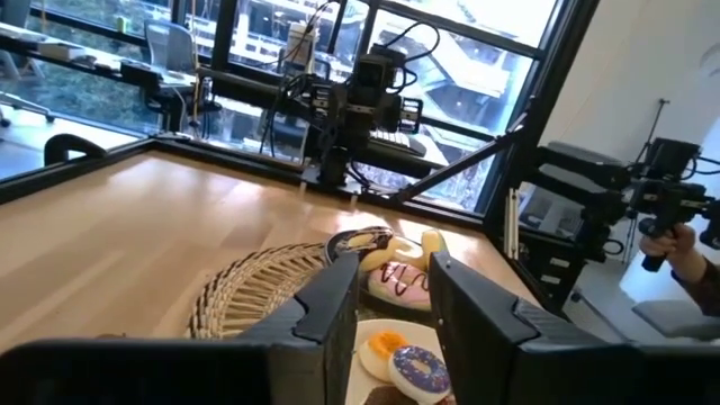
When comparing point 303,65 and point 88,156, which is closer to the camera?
point 88,156

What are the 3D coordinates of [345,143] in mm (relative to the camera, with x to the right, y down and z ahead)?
(-35, -127, 733)

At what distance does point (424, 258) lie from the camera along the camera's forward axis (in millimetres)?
480

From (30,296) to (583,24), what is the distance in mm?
901

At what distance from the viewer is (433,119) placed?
3.453 metres

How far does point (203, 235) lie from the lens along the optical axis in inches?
18.69

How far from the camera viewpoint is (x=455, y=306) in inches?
3.33

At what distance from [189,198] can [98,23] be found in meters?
3.594

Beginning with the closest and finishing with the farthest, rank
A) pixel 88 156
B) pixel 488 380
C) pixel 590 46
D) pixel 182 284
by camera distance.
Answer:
pixel 488 380, pixel 182 284, pixel 88 156, pixel 590 46

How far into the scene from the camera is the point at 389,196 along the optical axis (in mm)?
792

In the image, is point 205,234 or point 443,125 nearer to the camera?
point 205,234

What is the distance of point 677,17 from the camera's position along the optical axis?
2.696 meters

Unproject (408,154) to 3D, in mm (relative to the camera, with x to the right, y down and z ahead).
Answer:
(137, -155, 1093)

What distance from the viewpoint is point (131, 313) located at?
31.9cm

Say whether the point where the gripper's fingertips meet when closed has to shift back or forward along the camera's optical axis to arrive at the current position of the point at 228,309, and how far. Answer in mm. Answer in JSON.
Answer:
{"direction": "forward", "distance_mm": 241}

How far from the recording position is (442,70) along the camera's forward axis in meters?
3.344

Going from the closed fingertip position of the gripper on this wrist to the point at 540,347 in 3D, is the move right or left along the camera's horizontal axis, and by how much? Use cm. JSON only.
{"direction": "right", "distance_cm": 1.7}

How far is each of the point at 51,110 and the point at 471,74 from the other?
3924 mm

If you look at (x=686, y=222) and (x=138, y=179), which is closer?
(x=138, y=179)

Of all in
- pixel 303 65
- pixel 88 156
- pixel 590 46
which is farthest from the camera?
pixel 590 46

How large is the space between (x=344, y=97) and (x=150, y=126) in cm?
327.7

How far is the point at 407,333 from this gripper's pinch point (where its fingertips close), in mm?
273

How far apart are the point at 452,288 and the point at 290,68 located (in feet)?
4.973

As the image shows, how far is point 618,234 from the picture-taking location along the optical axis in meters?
0.804

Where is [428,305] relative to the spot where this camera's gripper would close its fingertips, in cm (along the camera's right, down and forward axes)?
(6.0, 8.9, 28.8)

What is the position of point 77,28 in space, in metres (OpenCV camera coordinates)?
(-2.467, -1.533, 3.105)

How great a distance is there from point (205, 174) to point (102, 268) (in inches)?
13.51
